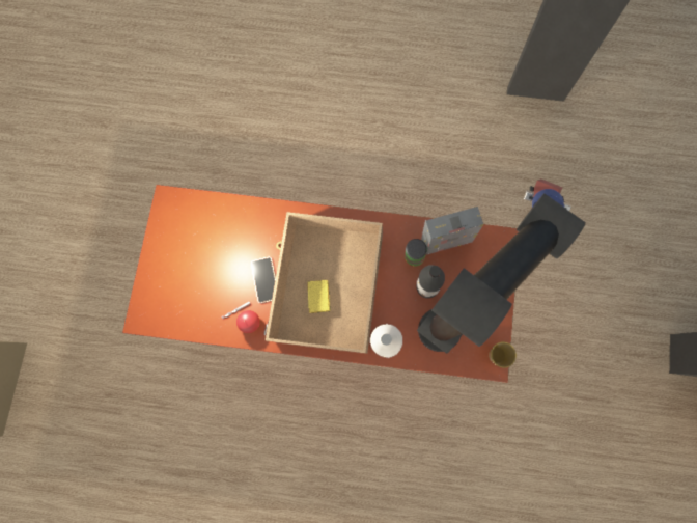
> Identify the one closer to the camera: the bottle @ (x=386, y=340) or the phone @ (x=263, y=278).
bottle
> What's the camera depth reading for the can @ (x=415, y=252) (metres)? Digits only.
1.54
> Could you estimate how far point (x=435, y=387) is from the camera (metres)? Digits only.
2.17
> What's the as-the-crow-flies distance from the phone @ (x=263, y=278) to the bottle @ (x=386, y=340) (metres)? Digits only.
0.55
